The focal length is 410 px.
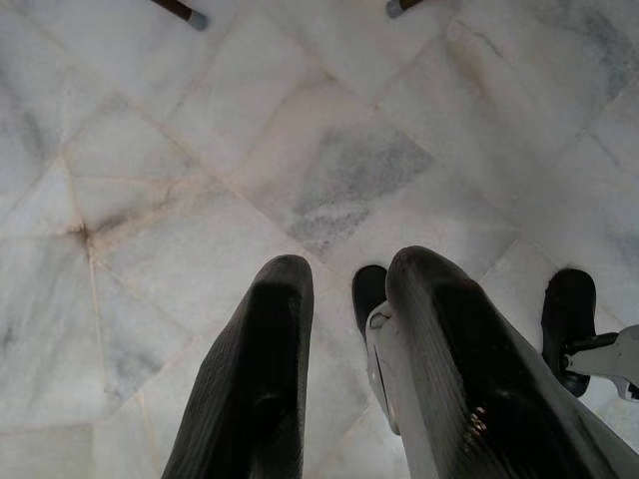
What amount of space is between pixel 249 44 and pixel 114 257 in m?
0.431

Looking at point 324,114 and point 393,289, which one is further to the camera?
point 324,114

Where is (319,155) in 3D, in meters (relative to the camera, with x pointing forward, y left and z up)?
(0.673, 0.006, 0.137)

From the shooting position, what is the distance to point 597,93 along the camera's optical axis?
2.150 ft

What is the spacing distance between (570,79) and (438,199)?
292 millimetres

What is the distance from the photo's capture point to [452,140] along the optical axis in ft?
2.174

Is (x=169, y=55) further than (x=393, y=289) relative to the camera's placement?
Yes

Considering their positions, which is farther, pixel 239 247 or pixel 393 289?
pixel 239 247

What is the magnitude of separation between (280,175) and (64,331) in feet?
1.500

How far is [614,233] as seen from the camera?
2.126 ft

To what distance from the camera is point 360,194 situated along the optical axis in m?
0.666

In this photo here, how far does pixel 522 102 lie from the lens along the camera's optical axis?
2.165ft

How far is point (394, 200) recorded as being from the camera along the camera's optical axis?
2.176 feet

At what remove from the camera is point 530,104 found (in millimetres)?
659

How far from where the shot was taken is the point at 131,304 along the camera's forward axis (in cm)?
68.2

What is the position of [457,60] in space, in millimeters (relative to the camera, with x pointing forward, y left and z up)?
(666, -223, 294)

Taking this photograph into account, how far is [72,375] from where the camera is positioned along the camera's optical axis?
0.685 meters

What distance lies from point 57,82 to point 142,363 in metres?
0.515

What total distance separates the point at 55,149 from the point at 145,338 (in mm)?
368

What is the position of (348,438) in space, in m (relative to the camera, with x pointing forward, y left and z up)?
(0.651, -0.042, -0.324)

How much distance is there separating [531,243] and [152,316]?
2.090ft
